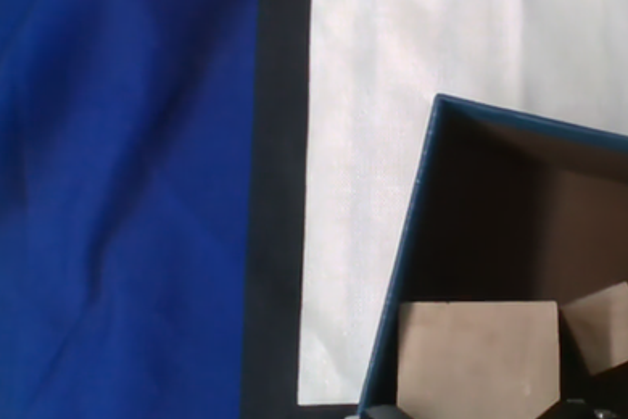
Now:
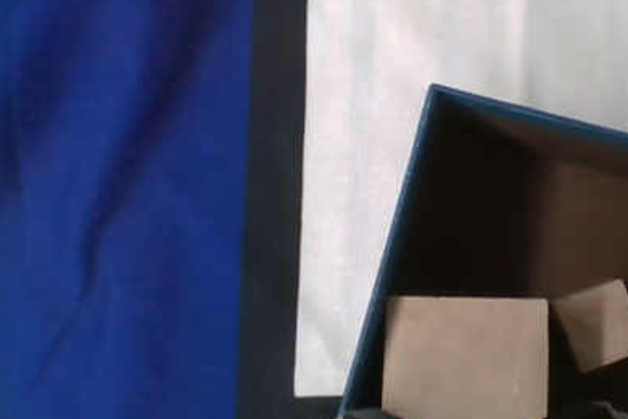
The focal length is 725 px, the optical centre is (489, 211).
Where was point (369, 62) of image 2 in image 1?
[371, 74]
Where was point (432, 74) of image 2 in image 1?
[433, 87]
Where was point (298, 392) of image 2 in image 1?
[301, 400]
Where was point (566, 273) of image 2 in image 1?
[571, 276]
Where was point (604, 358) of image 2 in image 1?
[613, 360]
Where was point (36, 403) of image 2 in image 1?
[35, 416]
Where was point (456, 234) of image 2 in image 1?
[458, 242]
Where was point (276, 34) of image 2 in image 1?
[279, 48]
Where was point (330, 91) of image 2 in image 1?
[333, 103]
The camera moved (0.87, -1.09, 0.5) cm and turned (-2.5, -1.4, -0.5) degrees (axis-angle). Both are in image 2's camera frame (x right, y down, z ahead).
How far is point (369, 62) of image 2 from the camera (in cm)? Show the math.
In image 1: (371, 74)
Lens distortion: small
With the camera's turn undone = (371, 74) rotated by (2.5, 1.4, 0.5) degrees = (389, 41)
Disparity in y = 41 - 62 = -21 px
Pixels from centre = 41 - 211 = -170 px
Depth = (focal length * move down - pixels from centre * move ahead) / disparity = (725 * (-1.09) - (-170) * 0.5) / (-21) = (-790.25 - (-85)) / (-21) = -705.25 / (-21) = 33.6 cm
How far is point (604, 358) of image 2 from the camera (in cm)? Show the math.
In image 1: (613, 360)
Lens distortion: small
With the camera's turn undone = (613, 360) rotated by (2.5, 1.4, 0.5) degrees = (629, 329)
Disparity in y = 329 - 358 = -29 px
Pixels from centre = 329 - 211 = 118 px
Depth = (focal length * move down - pixels from centre * move ahead) / disparity = (725 * (-1.09) - 118 * 0.5) / (-29) = (-790.25 - 59) / (-29) = -849.25 / (-29) = 29.3 cm
